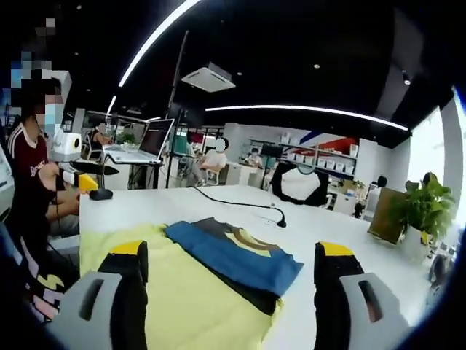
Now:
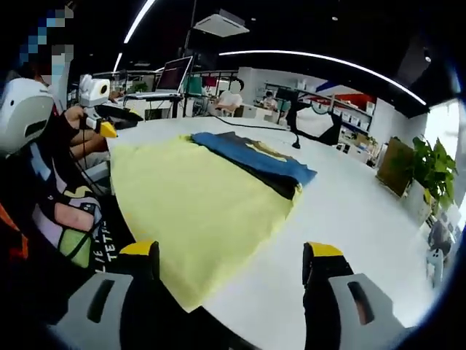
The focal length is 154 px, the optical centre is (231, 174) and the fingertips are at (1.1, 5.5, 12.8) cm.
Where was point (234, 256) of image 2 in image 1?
out of view
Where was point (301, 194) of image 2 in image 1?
[282, 308]
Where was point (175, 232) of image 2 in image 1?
out of view
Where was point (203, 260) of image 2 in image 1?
out of view
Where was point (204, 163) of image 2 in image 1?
[177, 270]
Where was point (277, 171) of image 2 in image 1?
[256, 281]
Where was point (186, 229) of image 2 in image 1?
out of view
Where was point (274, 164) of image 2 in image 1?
[255, 264]
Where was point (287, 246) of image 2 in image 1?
out of view
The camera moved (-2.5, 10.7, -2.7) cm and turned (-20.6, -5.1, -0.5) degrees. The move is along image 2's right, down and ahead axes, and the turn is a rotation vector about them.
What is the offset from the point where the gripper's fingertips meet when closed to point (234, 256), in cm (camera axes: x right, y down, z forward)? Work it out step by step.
Match in image 1: out of view, so can't triangulate
Estimated depth ≈ 13.9 cm
Right of the camera ≈ 0.3 cm
Down from the camera ≈ 8.3 cm
From the fingertips = (right, down, depth) - fingertips = (0.3, 8.3, 13.9) - (1.1, 5.5, 12.8) = (-0.8, 2.8, 1.1) cm
If I closed now, would that point be between the fingertips? no
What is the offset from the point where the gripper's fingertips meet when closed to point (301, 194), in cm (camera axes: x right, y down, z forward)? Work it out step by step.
Match in image 1: (282, 308)
Lens distortion: too large to triangulate
Estimated depth ≈ 27.2 cm
Right of the camera ≈ 13.3 cm
Down from the camera ≈ 3.9 cm
From the fingertips = (right, down, depth) - fingertips = (13.3, 3.9, 27.2) - (1.1, 5.5, 12.8) = (12.2, -1.6, 14.4) cm
If I closed now, would that point be between the fingertips? no
